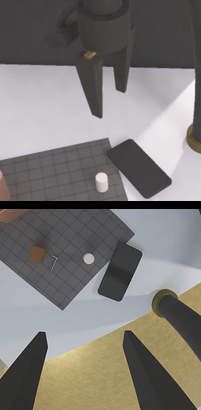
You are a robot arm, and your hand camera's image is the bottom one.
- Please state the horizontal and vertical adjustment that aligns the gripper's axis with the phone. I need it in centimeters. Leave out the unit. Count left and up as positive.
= -9.3, 0.7
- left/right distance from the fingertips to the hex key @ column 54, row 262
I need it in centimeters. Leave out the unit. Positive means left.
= 7.5
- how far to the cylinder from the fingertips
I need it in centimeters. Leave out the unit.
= 25.3
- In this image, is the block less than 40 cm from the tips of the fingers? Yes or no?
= Yes.
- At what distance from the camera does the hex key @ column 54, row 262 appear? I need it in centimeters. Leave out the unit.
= 36.2
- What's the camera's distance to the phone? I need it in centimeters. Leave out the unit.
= 37.1
